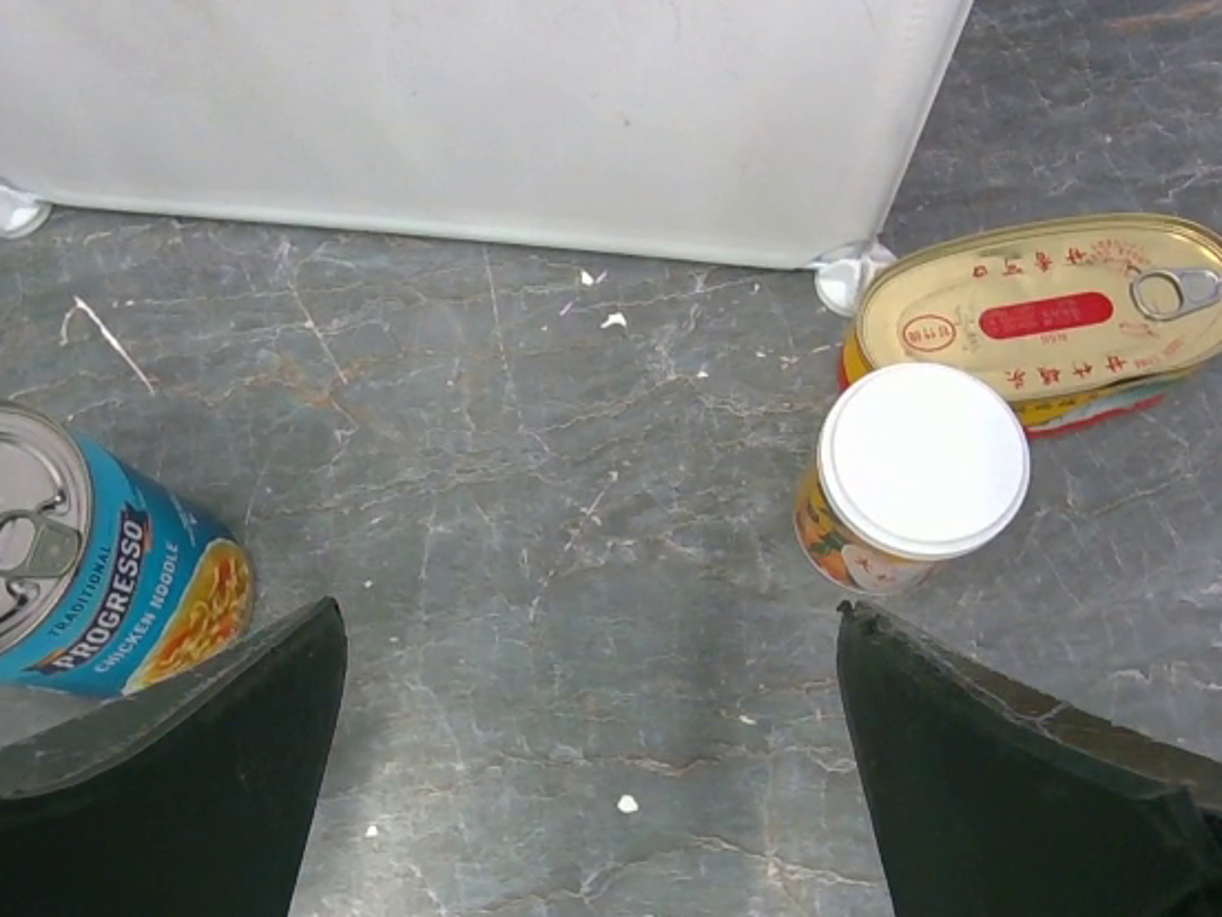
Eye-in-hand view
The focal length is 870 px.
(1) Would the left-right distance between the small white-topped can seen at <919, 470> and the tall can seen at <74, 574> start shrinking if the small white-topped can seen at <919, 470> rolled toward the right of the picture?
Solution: no
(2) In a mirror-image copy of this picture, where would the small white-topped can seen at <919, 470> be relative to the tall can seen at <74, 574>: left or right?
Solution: left
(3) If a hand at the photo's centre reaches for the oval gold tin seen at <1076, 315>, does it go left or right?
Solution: right
